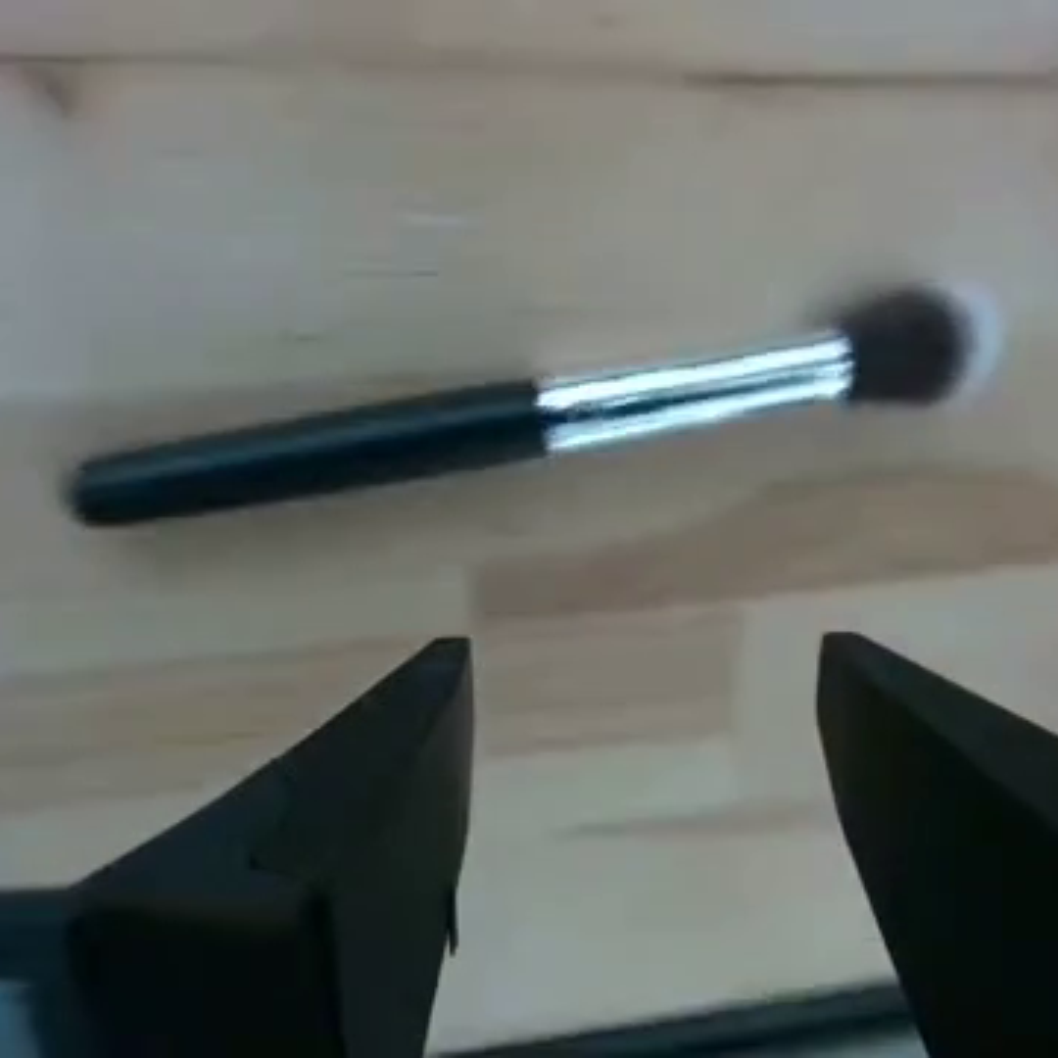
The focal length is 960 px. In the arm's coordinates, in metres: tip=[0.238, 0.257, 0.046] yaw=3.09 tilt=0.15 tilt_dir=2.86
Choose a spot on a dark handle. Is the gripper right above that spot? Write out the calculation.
Dark handle: pixel (451, 430)
Spot straight below the gripper: (588, 507)
Gap right in the picture ≈ -0.022 m
Gap up in the picture ≈ 0.015 m
Picture right, in the arm's axes = (cos(yaw), sin(yaw)) = (cos(3.09), sin(3.09)) = (-0.999, 0.052)
Picture up, in the arm's axes = (-sin(yaw), cos(yaw)) = (-0.052, -0.999)
Move = gap right * picture right + gap up * picture up = -0.022 * (-0.999, 0.052) + 0.015 * (-0.052, -0.999) = (0.021, -0.016) m
Goal = tip + move = (0.238, 0.257) + (0.021, -0.016) = (0.259, 0.241) m
Distance to move = sqrt(0.021^2 + (-0.016)^2) = 0.026 m
Lined up (within 0.02 m)? 0.026 >= 0.02, so no
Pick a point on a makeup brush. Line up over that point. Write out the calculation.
Makeup brush: pixel (909, 351)
Spot straight below the gripper: (588, 507)
Gap right in the picture ≈ 0.054 m
Gap up in the picture ≈ 0.025 m
Picture right, in the arm's axes = (cos(yaw), sin(yaw)) = (cos(3.09), sin(3.09)) = (-0.999, 0.052)
Picture up, in the arm's axes = (-sin(yaw), cos(yaw)) = (-0.052, -0.999)
Move = gap right * picture right + gap up * picture up = 0.054 * (-0.999, 0.052) + 0.025 * (-0.052, -0.999) = (-0.055, -0.022) m
Goal = tip + move = (0.238, 0.257) + (-0.055, -0.022) = (0.183, 0.235) m
Distance to move = sqrt((-0.055)^2 + (-0.022)^2) = 0.059 m
Lined up to begin with (within 0.02 m)? 0.059 >= 0.02, so no
